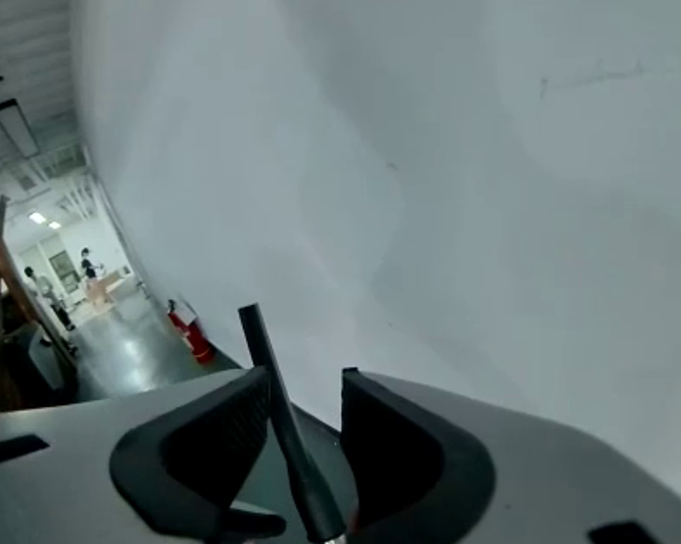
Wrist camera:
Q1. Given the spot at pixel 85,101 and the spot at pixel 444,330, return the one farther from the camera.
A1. the spot at pixel 85,101

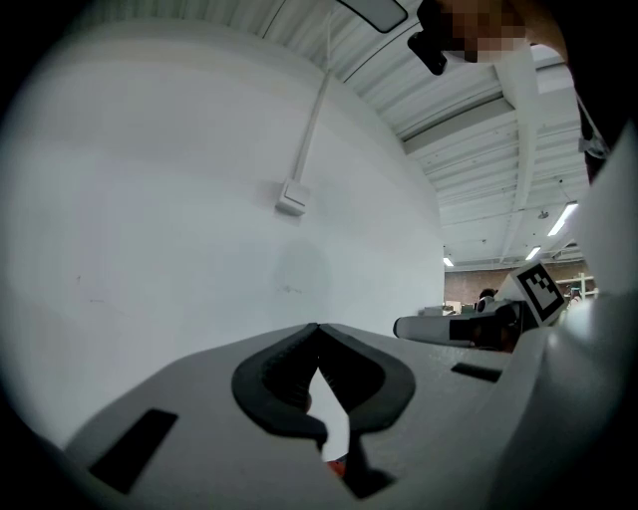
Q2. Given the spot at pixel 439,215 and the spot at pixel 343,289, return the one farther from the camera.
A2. the spot at pixel 439,215

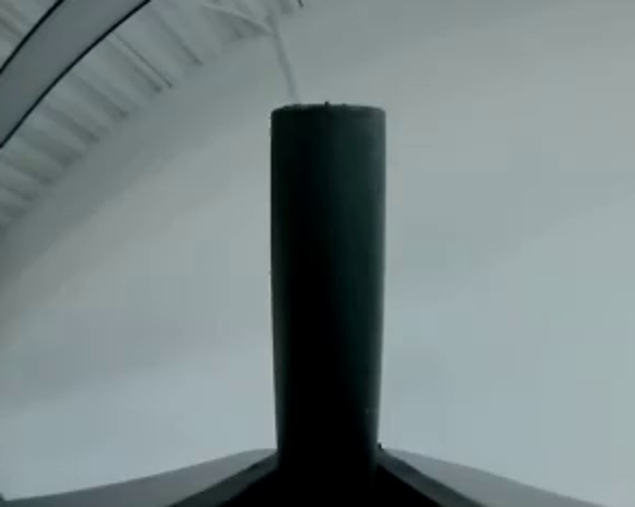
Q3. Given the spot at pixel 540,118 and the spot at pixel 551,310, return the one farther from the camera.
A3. the spot at pixel 540,118

